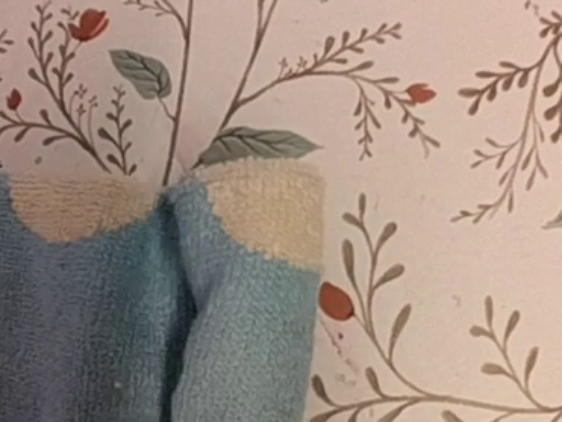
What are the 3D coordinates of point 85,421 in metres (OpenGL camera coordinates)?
(-0.044, -0.048, -0.105)

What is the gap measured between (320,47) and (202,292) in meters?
0.079

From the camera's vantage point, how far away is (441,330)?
12.2 cm

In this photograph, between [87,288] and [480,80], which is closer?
[87,288]

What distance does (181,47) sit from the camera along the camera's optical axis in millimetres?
141

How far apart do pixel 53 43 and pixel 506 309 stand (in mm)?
150

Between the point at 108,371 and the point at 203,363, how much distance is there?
30mm

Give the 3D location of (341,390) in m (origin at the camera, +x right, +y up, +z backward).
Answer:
(0.015, -0.043, -0.119)

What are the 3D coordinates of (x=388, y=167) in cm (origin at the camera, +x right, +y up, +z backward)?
(2.8, 1.1, -13.2)

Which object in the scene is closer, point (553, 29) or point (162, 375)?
point (162, 375)

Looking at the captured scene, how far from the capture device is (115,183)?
0.401ft

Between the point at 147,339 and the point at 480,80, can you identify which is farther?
the point at 480,80

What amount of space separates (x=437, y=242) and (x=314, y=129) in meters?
0.043

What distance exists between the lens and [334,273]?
0.126 m

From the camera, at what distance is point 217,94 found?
137mm

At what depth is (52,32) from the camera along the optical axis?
143 mm

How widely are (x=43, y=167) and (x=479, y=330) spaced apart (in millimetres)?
124

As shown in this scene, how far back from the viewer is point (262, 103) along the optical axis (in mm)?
136

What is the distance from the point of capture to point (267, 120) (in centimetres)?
13.5

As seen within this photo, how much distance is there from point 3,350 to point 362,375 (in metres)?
0.088

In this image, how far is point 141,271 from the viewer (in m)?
0.113
